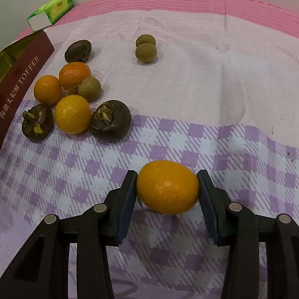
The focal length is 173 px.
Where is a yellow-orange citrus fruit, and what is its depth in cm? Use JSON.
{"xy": [167, 190], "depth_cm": 9.5}
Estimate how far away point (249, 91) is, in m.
0.162
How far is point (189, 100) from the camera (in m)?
0.162
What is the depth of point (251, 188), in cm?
10.1
